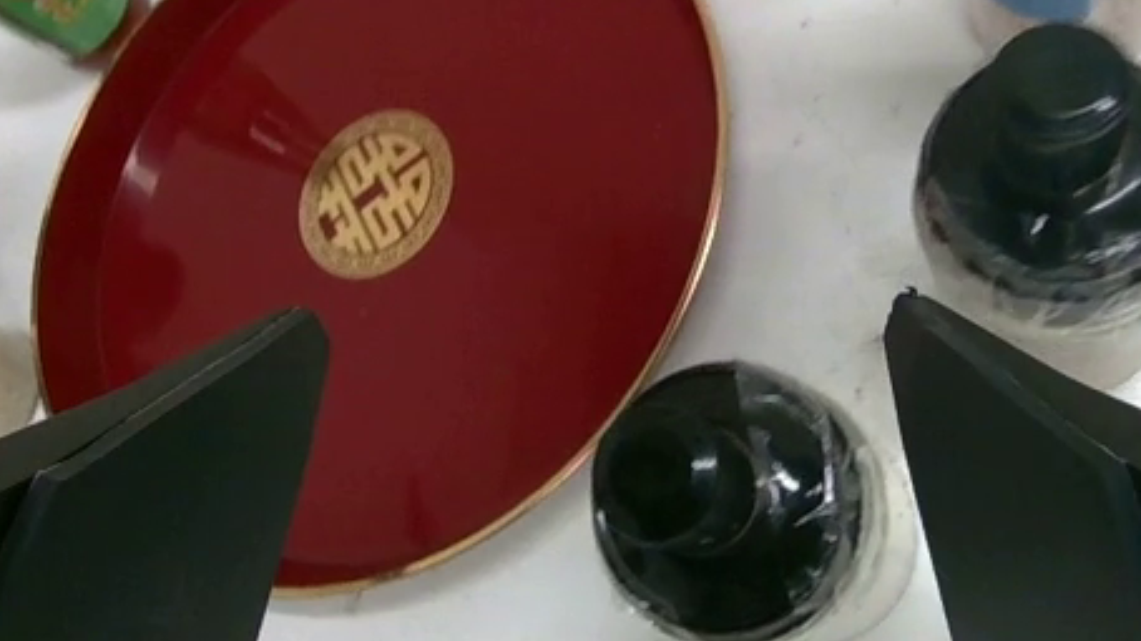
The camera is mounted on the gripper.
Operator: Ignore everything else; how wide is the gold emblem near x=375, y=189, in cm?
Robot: 7.2
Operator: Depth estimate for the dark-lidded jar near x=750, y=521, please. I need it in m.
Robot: 0.192
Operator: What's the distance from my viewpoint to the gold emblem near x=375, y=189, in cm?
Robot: 39.5
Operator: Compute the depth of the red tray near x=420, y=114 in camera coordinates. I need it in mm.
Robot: 402
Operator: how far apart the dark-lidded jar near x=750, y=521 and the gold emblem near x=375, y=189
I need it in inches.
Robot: 9.8
